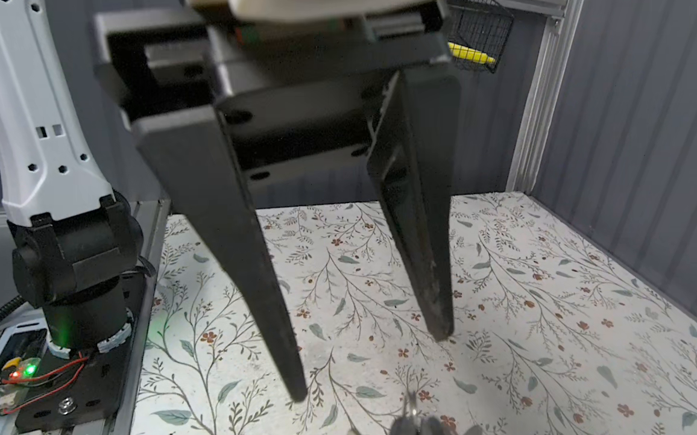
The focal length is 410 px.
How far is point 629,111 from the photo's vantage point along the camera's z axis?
64.7 cm

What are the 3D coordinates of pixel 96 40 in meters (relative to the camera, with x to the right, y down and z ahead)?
(-0.060, -0.041, 0.112)

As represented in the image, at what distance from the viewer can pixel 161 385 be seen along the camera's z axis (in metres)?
0.434

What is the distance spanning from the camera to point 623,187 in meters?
0.673

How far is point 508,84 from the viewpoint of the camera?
2.701 ft

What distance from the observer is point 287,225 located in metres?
0.705

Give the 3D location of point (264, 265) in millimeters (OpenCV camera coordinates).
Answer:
(-21, 12, 114)

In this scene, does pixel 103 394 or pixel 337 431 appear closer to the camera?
pixel 337 431

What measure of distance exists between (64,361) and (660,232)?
816 mm

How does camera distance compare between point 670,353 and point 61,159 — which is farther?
point 670,353

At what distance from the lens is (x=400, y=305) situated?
538 mm

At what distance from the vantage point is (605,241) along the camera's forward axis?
0.719 meters

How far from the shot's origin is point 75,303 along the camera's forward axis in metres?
0.427

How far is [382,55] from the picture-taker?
0.391 ft

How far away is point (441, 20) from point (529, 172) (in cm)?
86.9

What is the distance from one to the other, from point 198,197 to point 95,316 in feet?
1.310

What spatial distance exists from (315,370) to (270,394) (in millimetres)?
49

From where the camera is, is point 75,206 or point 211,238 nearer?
point 211,238

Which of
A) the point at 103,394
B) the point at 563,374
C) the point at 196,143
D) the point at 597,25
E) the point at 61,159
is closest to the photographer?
the point at 196,143

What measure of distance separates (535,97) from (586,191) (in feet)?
0.740

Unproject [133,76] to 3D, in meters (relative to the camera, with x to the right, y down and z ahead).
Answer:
(-0.056, -0.036, 0.120)

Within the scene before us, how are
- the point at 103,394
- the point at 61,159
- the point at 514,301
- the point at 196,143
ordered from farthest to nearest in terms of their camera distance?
the point at 514,301 > the point at 103,394 > the point at 61,159 > the point at 196,143

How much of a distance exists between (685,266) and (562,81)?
1.396ft
